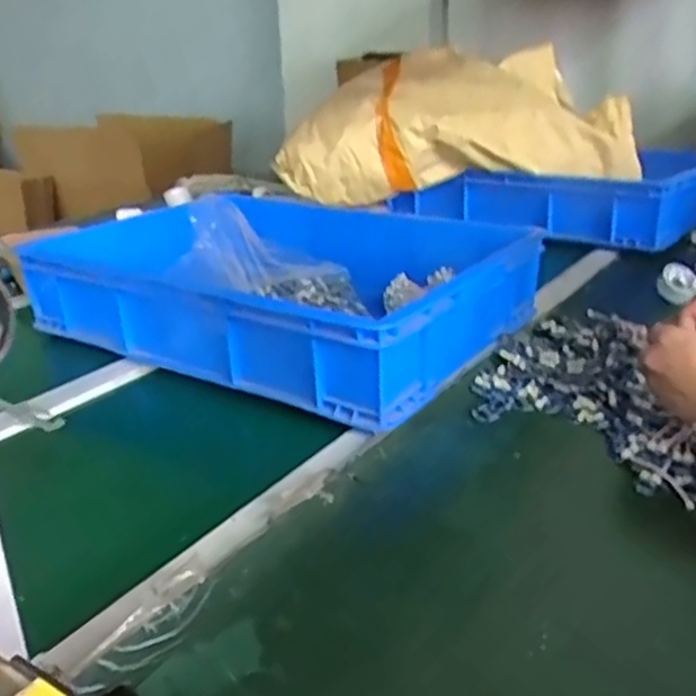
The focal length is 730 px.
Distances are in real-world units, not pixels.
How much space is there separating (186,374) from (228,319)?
114 mm

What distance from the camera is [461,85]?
1315mm

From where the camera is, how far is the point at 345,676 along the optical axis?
477mm

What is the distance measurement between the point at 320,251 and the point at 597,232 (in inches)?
21.17

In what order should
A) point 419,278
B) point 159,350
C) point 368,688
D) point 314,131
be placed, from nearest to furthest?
point 368,688 < point 159,350 < point 419,278 < point 314,131

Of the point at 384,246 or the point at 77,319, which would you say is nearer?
the point at 77,319

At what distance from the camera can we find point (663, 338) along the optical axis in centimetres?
65.7

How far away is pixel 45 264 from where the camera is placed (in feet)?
3.138

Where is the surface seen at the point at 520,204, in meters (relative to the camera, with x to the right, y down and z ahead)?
(0.327, -0.272, 1.383)

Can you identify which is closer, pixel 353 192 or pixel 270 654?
pixel 270 654

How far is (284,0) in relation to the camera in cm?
249.0

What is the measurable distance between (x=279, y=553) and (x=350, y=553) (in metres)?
0.053

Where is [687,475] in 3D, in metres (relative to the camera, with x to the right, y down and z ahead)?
(0.298, 0.112, 0.640)

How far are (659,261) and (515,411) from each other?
0.594m

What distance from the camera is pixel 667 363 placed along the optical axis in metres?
0.634

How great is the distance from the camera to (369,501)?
0.612 m

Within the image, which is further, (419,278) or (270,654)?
(419,278)

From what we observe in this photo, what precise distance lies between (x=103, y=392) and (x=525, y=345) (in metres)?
0.515

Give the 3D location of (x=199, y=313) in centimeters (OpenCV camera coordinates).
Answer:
(-16.4, -3.8, 80.8)

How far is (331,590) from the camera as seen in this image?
0.517 metres

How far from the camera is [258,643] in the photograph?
48.5 centimetres

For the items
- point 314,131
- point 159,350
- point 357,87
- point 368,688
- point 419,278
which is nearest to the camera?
point 368,688

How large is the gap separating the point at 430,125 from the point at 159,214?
555 mm
